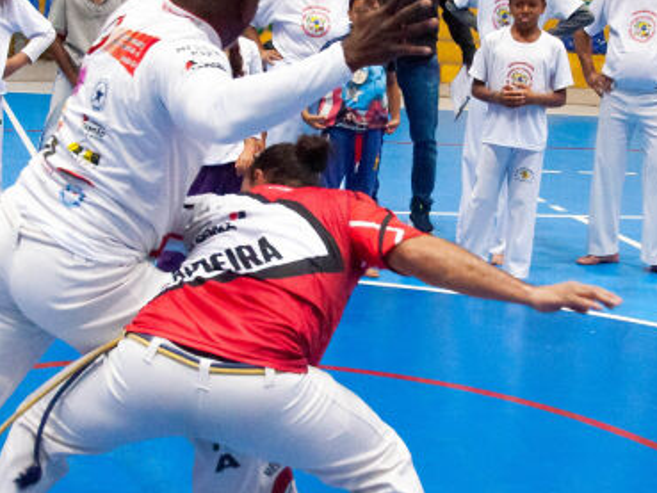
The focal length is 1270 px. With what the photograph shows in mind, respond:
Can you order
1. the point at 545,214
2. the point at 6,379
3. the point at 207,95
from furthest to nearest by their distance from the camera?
the point at 545,214 → the point at 6,379 → the point at 207,95

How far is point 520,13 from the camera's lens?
876 centimetres

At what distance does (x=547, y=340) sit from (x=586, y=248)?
2.89 meters

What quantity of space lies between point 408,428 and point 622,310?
3033 millimetres

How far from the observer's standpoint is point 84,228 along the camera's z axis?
12.2 feet

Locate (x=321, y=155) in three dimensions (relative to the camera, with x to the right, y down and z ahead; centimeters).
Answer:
(-3, -30, 427)

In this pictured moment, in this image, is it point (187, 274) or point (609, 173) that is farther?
point (609, 173)

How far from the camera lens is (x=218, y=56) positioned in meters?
3.53

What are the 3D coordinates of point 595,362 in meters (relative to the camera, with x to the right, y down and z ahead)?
(1.46, 0.64, 7.07)

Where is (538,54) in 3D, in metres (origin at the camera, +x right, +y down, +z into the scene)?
(1.42, -1.30, 8.75)

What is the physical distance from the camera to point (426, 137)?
366 inches

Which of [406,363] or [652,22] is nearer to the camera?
[406,363]

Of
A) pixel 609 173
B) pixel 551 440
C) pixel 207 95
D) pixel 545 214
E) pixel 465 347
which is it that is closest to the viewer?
pixel 207 95

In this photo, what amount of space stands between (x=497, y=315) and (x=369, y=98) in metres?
1.70

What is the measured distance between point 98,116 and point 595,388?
3.70m

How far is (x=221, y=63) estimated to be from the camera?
3.52m

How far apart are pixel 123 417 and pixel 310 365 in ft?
1.93

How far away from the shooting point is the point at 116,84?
12.0ft

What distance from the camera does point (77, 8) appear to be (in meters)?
9.73

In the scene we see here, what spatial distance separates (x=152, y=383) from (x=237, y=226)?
0.54 m

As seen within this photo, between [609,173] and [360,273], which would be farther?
[609,173]

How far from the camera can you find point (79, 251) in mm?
3705

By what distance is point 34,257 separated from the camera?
3689 mm
